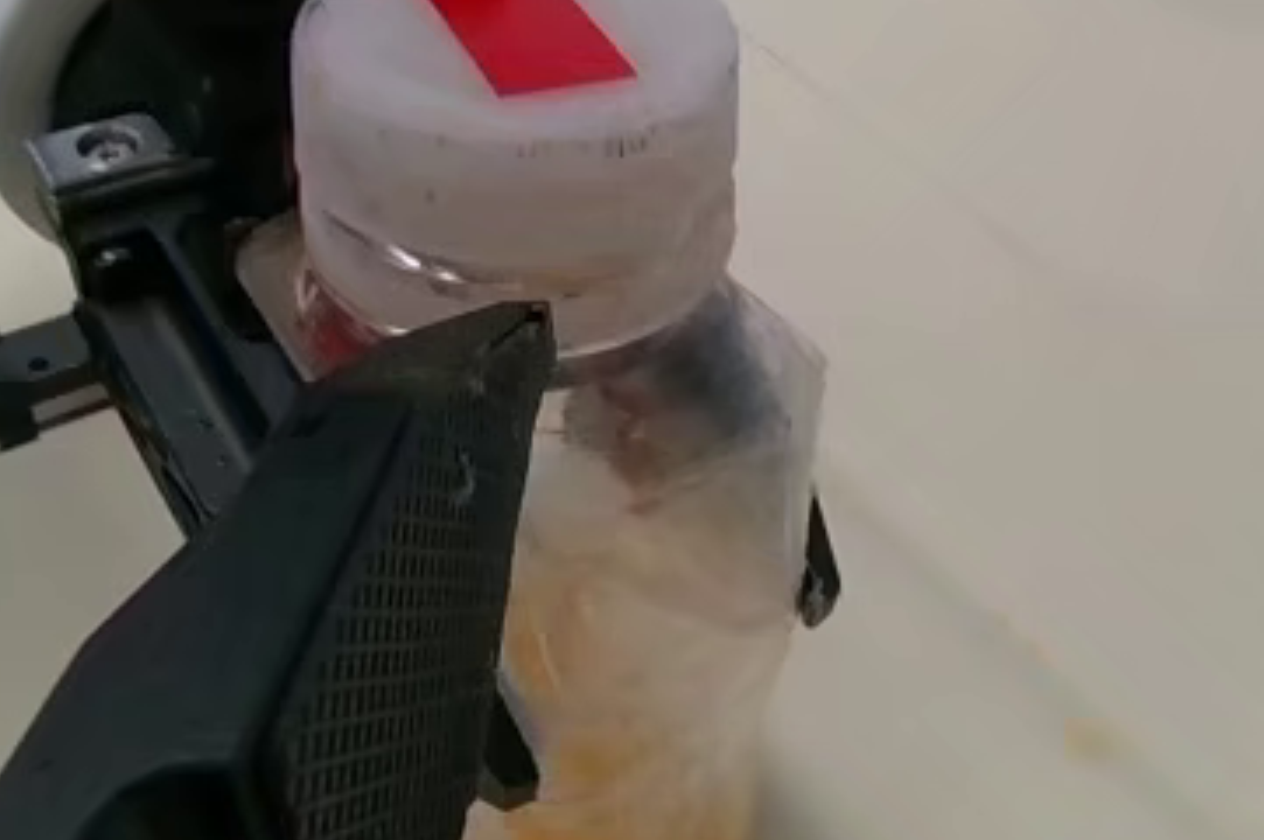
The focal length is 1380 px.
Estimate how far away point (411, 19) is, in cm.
12.6
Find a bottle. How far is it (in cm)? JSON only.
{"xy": [516, 99], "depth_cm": 11.7}
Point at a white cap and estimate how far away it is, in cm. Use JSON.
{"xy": [456, 197], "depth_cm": 11.5}
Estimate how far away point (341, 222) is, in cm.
12.0
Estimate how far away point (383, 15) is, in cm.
12.6
